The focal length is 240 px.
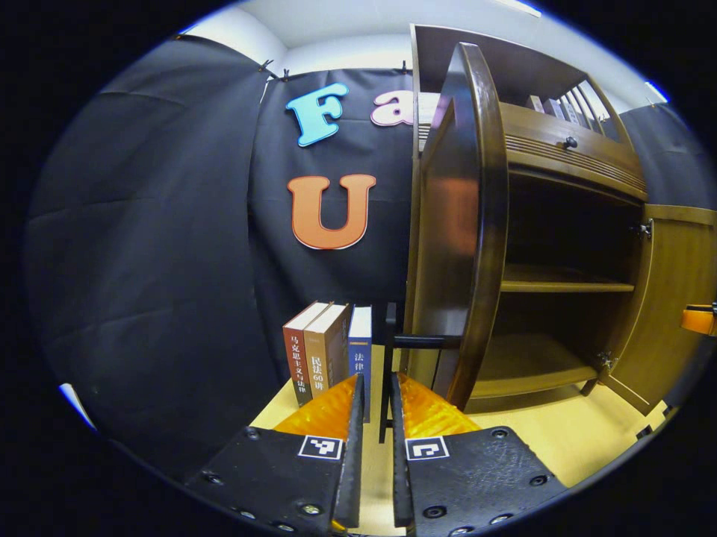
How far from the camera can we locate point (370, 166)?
73.3 cm

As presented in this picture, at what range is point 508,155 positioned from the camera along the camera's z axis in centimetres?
26.8

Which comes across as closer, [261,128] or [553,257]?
[553,257]

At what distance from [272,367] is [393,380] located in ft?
2.933

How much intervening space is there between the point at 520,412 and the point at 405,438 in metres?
0.601

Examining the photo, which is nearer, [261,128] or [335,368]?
[335,368]

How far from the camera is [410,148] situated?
700 millimetres

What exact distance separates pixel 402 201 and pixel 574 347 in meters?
0.781

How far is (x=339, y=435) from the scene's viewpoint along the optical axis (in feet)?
0.233

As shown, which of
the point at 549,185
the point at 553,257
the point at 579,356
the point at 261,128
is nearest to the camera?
the point at 549,185

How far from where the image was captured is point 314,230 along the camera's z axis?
0.787 m

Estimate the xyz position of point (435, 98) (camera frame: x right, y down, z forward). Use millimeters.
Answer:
(112, -314, 276)

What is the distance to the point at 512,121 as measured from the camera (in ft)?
0.837

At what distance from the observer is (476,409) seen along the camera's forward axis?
1.420 feet

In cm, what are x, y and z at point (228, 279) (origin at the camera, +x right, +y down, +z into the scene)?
(-41.5, 3.7, 67.8)

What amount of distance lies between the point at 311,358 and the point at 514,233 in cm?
63.0

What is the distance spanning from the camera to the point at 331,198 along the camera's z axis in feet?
2.521

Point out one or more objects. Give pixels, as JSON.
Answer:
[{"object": "worktop", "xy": [582, 439]}]
